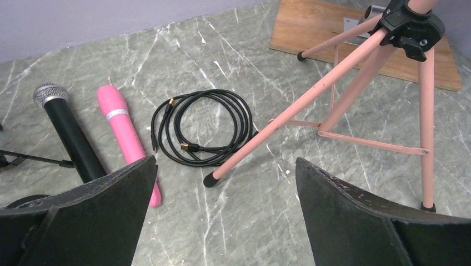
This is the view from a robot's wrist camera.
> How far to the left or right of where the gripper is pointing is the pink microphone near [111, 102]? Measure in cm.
Roughly 21.0 cm to the left for the pink microphone near [111, 102].
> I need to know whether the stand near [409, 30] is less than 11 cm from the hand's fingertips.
no
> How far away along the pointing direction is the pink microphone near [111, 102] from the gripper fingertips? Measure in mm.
That'd be 222 mm.
